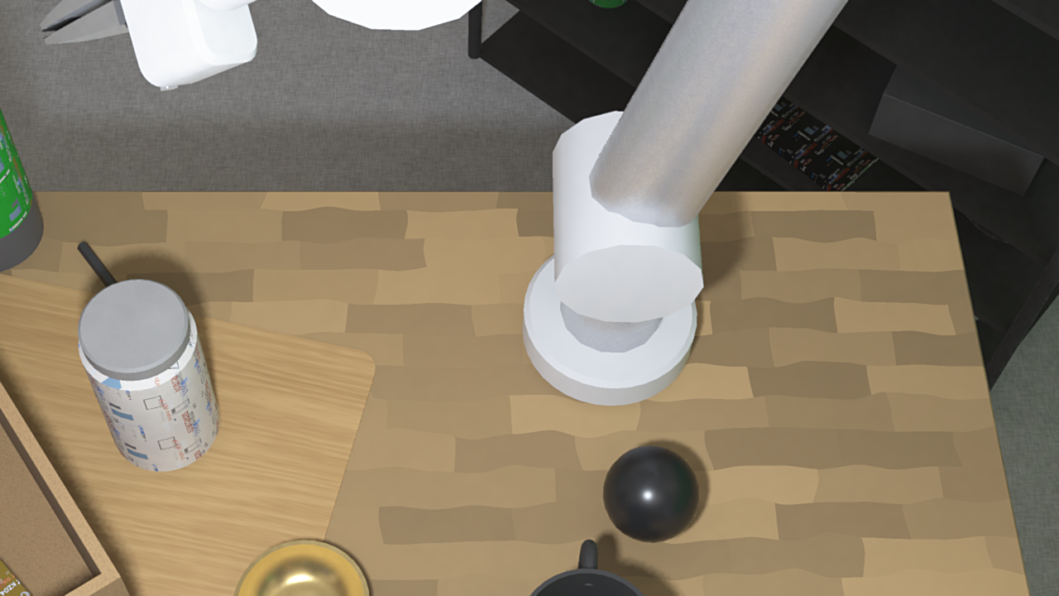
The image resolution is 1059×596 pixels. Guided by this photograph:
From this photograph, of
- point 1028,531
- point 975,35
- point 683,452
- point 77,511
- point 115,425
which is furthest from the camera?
point 1028,531

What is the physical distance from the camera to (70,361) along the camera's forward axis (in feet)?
3.834

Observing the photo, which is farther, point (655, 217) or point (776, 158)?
point (776, 158)

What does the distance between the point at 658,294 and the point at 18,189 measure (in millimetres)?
475

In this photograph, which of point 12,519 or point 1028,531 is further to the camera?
point 1028,531

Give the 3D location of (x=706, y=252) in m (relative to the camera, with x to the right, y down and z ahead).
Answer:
(0.138, -0.036, 1.244)

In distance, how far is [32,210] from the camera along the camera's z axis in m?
1.195

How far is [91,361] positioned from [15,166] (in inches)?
8.44

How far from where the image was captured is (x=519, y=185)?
2145mm

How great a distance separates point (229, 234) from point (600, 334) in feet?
1.012

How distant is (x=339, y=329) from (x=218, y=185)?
38.78 inches

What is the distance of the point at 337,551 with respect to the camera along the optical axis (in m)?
1.072

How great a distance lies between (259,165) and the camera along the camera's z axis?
7.031 ft

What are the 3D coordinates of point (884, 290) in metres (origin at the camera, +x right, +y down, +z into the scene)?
(0.275, -0.005, 1.233)

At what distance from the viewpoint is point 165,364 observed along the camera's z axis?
3.317 feet

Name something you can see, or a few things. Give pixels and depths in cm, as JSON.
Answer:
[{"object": "jar", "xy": [149, 374], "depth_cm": 101.0}]

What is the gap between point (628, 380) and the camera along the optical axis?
114.3cm

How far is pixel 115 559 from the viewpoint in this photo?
109.1cm
